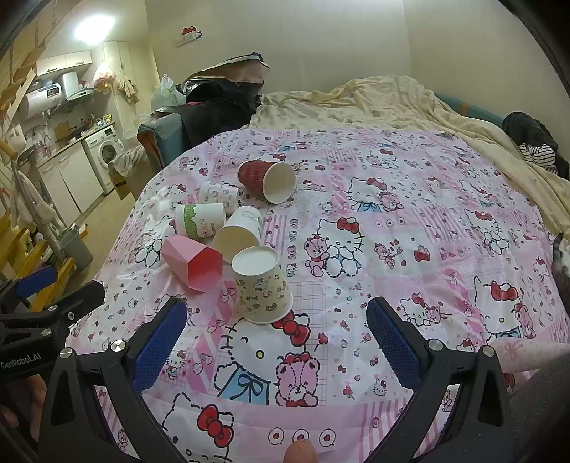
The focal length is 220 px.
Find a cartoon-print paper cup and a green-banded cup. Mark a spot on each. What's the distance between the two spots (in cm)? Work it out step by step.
Cartoon-print paper cup: at (262, 285), depth ~ 22.2 cm
Green-banded cup: at (200, 219), depth ~ 34.9 cm
Offset in the image plane ~ 13.7 cm
Depth offset = 34.9 - 22.2 = 12.7 cm
Distance = sqrt(offset in the image plane**2 + depth offset**2) = sqrt(13.7**2 + 12.7**2) = 18.7 cm
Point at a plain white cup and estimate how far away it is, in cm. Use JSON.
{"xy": [239, 232], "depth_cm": 29.6}
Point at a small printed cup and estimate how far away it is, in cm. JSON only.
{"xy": [218, 194], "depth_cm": 40.0}
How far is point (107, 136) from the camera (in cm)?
200.0
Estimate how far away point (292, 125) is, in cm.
96.7
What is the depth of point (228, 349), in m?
0.216
